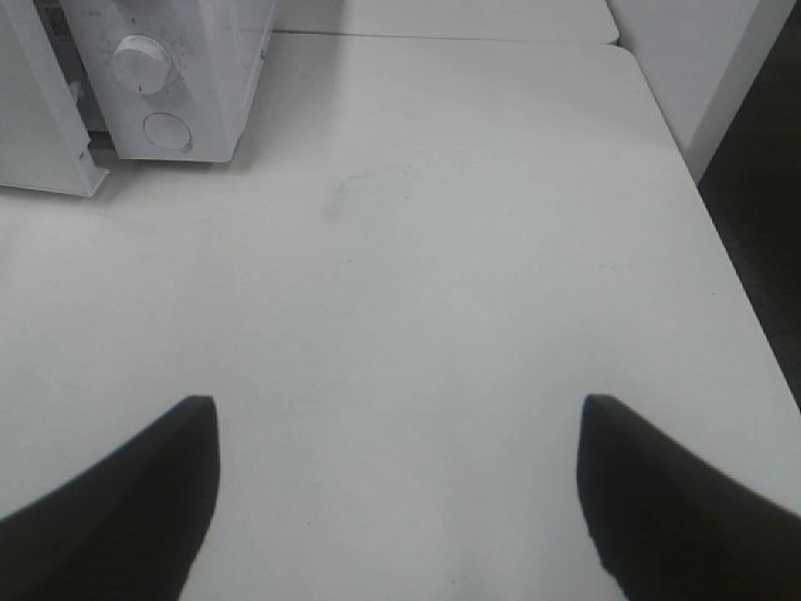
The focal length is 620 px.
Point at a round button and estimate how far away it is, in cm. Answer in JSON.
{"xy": [140, 61], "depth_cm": 42.9}
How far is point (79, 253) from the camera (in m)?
0.466
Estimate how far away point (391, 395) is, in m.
0.395
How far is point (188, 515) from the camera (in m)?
0.102
